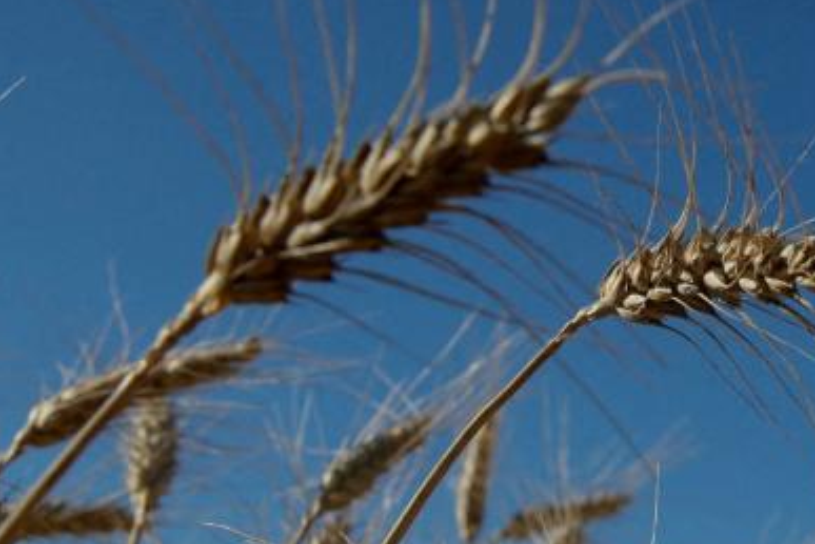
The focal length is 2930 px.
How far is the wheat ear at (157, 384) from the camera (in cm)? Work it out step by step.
Edges: (16, 438), (262, 343)
Physical span ≈ 8.2 cm
Span in the image = √((262 − 16)² + (438 − 343)²) = 264 px
Distance from the camera = focal length × physical span ÷ span in the image = 2930 × 8.2 ÷ 264 = 91.0 cm
